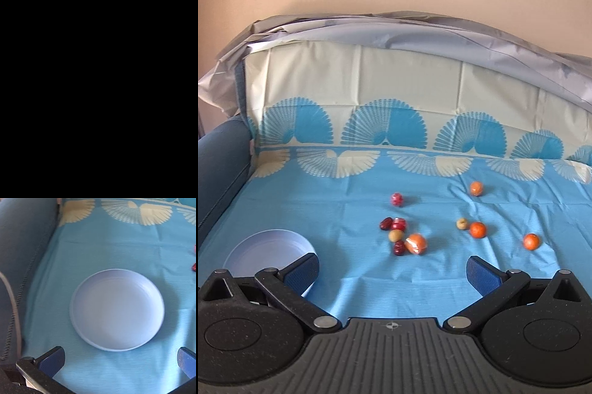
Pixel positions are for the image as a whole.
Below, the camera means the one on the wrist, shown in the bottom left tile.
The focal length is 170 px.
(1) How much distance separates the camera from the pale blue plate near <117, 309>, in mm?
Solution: approximately 387 millimeters
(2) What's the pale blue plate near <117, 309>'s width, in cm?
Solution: approximately 20 centimeters
